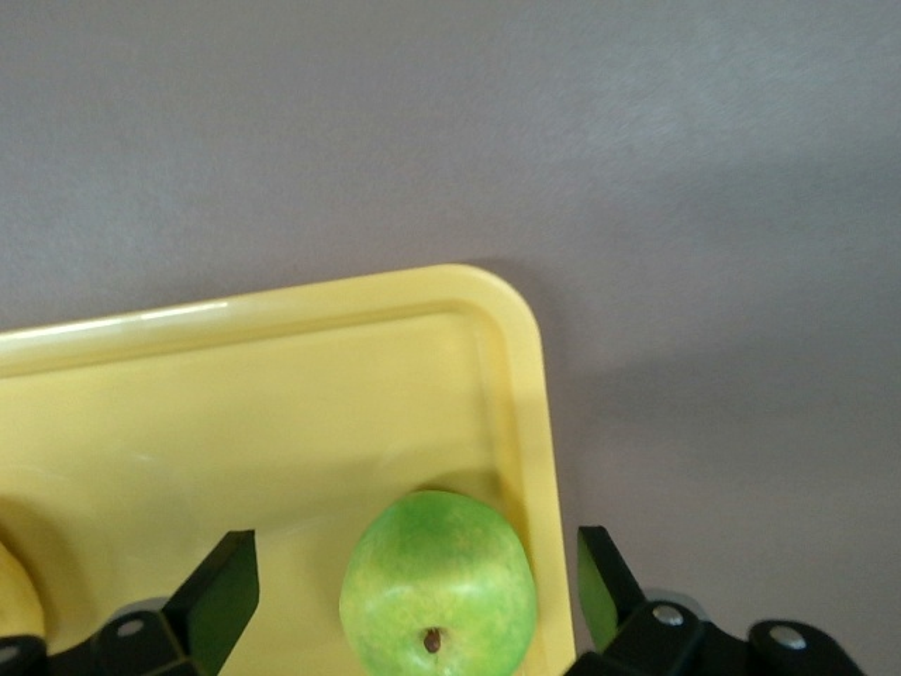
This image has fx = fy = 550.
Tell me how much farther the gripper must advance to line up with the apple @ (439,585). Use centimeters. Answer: About 3.2 centimeters.
